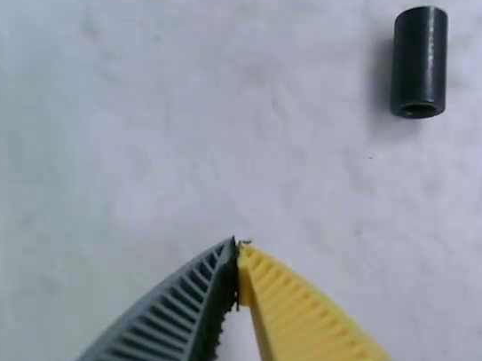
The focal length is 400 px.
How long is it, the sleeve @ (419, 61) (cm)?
roughly 3.7 centimetres
